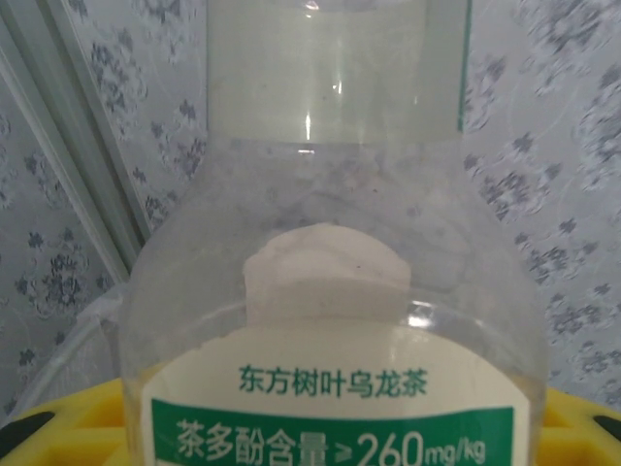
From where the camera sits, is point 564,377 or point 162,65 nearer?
point 162,65

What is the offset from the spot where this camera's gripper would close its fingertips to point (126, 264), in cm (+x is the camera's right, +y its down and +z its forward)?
(-18.2, -0.5, 26.9)

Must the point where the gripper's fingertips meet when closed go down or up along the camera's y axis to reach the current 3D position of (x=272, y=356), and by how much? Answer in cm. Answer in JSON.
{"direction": "up", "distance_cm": 1.9}

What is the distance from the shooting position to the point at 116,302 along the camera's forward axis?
22.2 cm

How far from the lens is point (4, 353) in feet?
0.848

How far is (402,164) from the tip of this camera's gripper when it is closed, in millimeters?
188

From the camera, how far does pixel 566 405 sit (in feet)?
0.221

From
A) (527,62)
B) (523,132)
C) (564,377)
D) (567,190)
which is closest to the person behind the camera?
(527,62)

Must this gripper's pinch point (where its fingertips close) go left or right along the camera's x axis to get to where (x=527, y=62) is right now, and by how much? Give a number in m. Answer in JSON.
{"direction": "right", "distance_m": 0.120}

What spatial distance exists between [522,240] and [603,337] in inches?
6.52

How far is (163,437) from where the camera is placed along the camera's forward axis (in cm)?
5.1

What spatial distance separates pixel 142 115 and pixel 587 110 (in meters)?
0.299

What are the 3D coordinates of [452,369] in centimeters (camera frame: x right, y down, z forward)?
(1.9, 1.8, 5.1)

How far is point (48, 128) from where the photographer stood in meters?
0.257

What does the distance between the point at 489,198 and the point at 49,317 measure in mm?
351

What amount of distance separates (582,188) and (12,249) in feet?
1.297

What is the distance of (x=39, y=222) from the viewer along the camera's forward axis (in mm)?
274

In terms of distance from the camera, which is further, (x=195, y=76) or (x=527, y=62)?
(x=195, y=76)

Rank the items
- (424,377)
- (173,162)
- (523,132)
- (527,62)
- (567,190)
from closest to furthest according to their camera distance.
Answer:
(424,377) → (527,62) → (523,132) → (567,190) → (173,162)

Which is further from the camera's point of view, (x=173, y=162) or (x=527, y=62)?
(x=173, y=162)

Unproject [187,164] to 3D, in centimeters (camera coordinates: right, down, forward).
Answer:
(-10.3, -5.6, 30.7)

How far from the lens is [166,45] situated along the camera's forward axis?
0.793 feet

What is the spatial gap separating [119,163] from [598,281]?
41.4cm

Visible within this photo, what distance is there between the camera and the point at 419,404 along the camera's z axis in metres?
0.049

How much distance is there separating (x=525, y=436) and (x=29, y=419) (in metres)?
0.079

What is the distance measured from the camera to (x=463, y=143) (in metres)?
0.257

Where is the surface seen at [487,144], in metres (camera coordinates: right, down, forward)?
(0.115, -0.060, 0.254)
